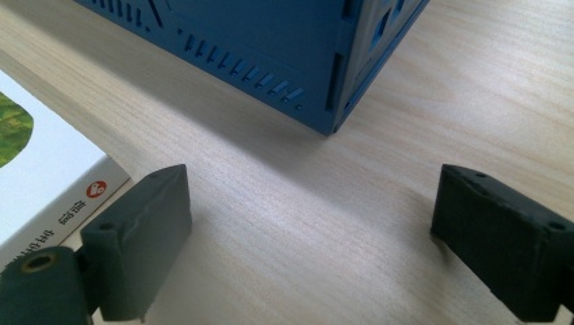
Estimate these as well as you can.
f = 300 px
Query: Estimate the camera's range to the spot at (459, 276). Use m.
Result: 0.093 m
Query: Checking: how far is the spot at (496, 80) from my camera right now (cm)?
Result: 13.2 cm
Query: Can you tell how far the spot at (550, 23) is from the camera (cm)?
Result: 15.1 cm
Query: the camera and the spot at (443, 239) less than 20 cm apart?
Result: yes
